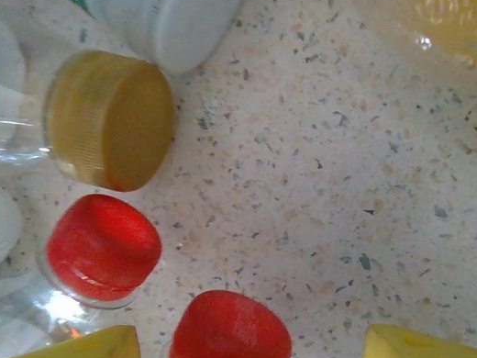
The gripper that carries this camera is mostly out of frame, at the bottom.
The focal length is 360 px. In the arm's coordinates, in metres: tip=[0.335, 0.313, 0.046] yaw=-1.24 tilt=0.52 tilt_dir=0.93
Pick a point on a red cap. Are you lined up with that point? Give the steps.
Red cap: pixel (230, 348)
Spot straight below the gripper: (250, 343)
Gap right in the picture ≈ -0.001 m
Gap up in the picture ≈ 0.003 m
Picture right, in the arm's axes = (cos(yaw), sin(yaw)) = (cos(-1.24), sin(-1.24)) = (0.325, -0.946)
Picture up, in the arm's axes = (-sin(yaw), cos(yaw)) = (0.946, 0.325)
Move = gap right · picture right + gap up · picture up = -0.001 · (0.325, -0.946) + 0.003 · (0.946, 0.325) = (0.003, 0.002) m
Target = tip + move = (0.335, 0.313) + (0.003, 0.002) = (0.338, 0.315) m
Length of the move = √(0.003² + 0.002²) = 0.004 m
Lined up (within 0.02 m)? 0.004 < 0.02, so yes
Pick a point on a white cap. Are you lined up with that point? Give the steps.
White cap: pixel (190, 17)
Spot straight below the gripper: (250, 343)
Gap right in the picture ≈ -0.017 m
Gap up in the picture ≈ 0.087 m
Picture right, in the arm's axes = (cos(yaw), sin(yaw)) = (cos(-1.24), sin(-1.24)) = (0.325, -0.946)
Picture up, in the arm's axes = (-sin(yaw), cos(yaw)) = (0.946, 0.325)
Move = gap right · picture right + gap up · picture up = -0.017 · (0.325, -0.946) + 0.087 · (0.946, 0.325) = (0.077, 0.044) m
Target = tip + move = (0.335, 0.313) + (0.077, 0.044) = (0.412, 0.357) m
Length of the move = √(0.077² + 0.044²) = 0.089 m
Lined up (within 0.02 m)? 0.089 ≥ 0.02, so no
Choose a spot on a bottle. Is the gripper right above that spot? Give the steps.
Bottle: pixel (0, 69)
Spot straight below the gripper: (250, 343)
Gap right in the picture ≈ -0.080 m
Gap up in the picture ≈ 0.079 m
Picture right, in the arm's axes = (cos(yaw), sin(yaw)) = (cos(-1.24), sin(-1.24)) = (0.325, -0.946)
Picture up, in the arm's axes = (-sin(yaw), cos(yaw)) = (0.946, 0.325)
Move = gap right · picture right + gap up · picture up = -0.080 · (0.325, -0.946) + 0.079 · (0.946, 0.325) = (0.049, 0.101) m
Target = tip + move = (0.335, 0.313) + (0.049, 0.101) = (0.384, 0.414) m
Length of the move = √(0.049² + 0.101²) = 0.112 m
Lined up (within 0.02 m)? 0.112 ≥ 0.02, so no
